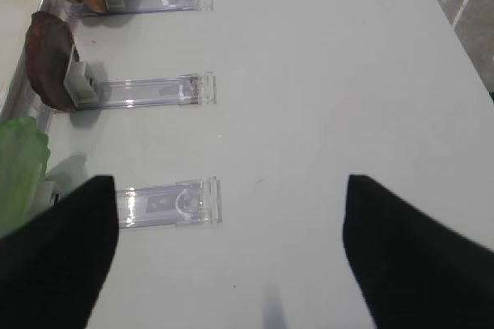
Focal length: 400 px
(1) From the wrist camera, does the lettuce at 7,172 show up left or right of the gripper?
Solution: left
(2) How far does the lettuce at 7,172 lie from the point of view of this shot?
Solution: about 10.9 inches
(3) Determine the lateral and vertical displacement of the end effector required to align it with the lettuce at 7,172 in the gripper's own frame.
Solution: left 5.9 inches / down 2.7 inches
